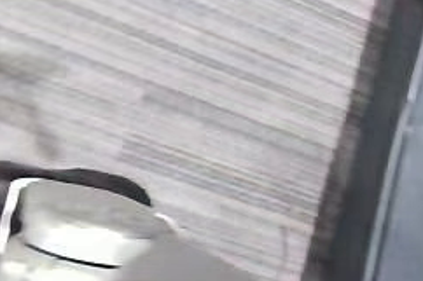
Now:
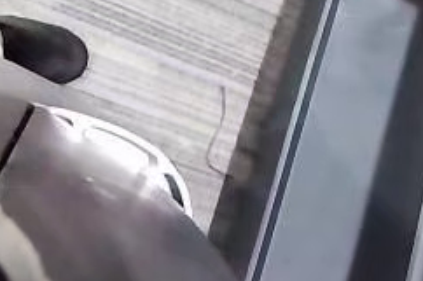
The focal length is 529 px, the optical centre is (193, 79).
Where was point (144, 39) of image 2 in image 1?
[205, 185]
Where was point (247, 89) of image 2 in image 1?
[307, 229]
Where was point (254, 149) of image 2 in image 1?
out of view
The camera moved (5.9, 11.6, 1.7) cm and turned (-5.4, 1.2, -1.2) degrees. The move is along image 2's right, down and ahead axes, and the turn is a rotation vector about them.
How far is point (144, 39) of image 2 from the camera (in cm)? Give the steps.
Match in image 1: (205, 185)
Lens distortion: small
Without the rotation = (205, 185) rotated by (5.4, -1.2, 1.2) degrees = (192, 134)
Shift in y = 134 − 39 = 95 px
Pixels from centre = 134 − 79 = 55 px
Depth = (focal length × move down − pixels from centre × move ahead) / shift = (529 × 11.6 − 55 × 1.7) / 95 = (6136.4 − 93.5) / 95 = 6042.9 / 95 = 63.6 cm
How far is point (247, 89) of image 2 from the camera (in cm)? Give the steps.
Match in image 1: (307, 229)
Lens distortion: small
Without the rotation = (307, 229) rotated by (5.4, -1.2, 1.2) degrees = (291, 178)
Shift in y = 178 − 89 = 89 px
Pixels from centre = 178 − 79 = 99 px
Depth = (focal length × move down − pixels from centre × move ahead) / shift = (529 × 11.6 − 99 × 1.7) / 89 = (6136.4 − 168.3) / 89 = 5968.1 / 89 = 67.1 cm
